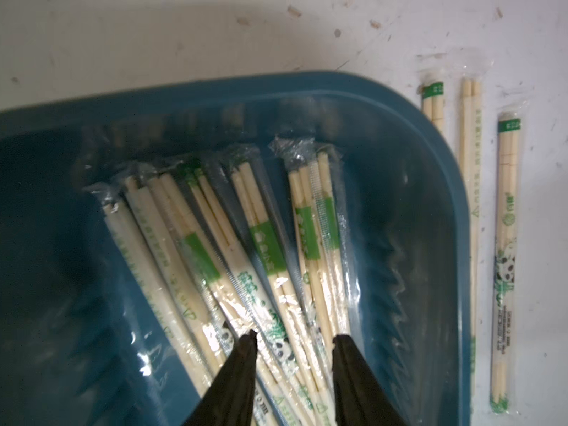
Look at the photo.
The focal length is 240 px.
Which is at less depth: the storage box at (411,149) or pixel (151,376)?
storage box at (411,149)

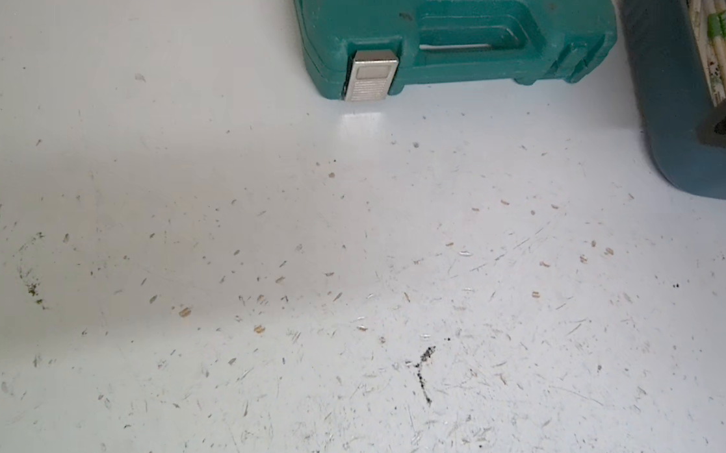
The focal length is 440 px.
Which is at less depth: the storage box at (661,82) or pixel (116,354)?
pixel (116,354)

